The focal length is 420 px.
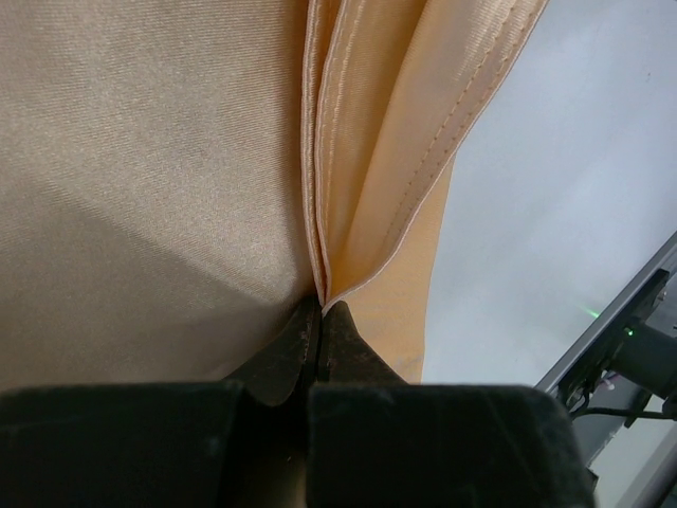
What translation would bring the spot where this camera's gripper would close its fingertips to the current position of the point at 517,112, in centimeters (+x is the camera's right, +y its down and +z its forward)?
(8.2, -8.0, 2.9)

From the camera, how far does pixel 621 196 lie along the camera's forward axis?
0.982 feet

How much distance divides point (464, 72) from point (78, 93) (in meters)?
0.105

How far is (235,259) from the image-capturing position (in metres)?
0.123

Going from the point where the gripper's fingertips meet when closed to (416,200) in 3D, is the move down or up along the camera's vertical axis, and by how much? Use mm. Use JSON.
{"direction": "up", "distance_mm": 36}

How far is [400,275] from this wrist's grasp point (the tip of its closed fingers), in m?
0.038

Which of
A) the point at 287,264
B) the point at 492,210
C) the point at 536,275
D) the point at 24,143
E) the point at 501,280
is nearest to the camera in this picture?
the point at 24,143

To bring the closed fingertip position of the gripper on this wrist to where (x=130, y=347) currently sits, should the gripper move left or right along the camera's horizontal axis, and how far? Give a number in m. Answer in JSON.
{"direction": "left", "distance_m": 0.053}

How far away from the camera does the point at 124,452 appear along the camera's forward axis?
31mm

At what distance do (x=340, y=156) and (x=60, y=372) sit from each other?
9.8 cm

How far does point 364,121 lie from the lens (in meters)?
0.130

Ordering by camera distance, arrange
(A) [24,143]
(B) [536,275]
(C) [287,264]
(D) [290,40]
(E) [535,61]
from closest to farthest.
(A) [24,143] → (D) [290,40] → (C) [287,264] → (E) [535,61] → (B) [536,275]

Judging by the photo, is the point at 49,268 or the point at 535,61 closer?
the point at 49,268

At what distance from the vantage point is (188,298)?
0.120 metres

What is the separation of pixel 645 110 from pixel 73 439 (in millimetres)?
332

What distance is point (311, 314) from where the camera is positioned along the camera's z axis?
12.1cm

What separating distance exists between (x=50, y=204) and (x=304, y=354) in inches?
2.53

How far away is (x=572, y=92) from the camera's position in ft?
0.651

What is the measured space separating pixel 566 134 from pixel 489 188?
0.062m

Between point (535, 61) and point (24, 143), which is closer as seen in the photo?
point (24, 143)

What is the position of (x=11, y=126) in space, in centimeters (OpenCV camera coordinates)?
(-6.5, -2.6, 8.0)

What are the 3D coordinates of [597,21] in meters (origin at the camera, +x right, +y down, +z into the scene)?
(0.116, -0.108, 0.185)

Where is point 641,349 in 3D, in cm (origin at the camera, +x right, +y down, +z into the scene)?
(31.4, 9.4, 42.9)

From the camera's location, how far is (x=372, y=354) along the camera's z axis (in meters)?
0.092

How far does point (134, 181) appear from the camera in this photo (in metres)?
0.098

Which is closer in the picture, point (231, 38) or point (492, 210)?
point (231, 38)
